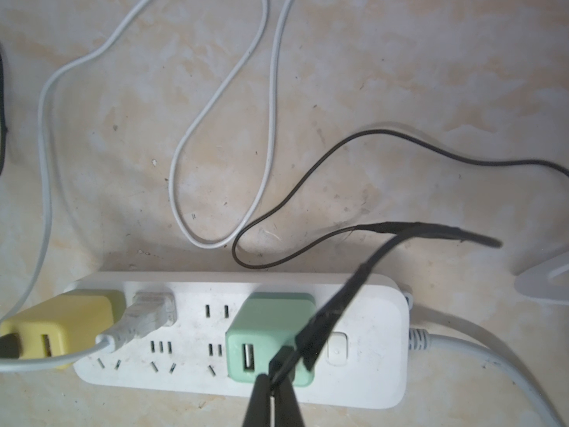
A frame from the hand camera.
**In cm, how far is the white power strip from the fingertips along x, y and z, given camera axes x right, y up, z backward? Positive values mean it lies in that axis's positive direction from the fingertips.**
-6.4, -3.4, -7.8

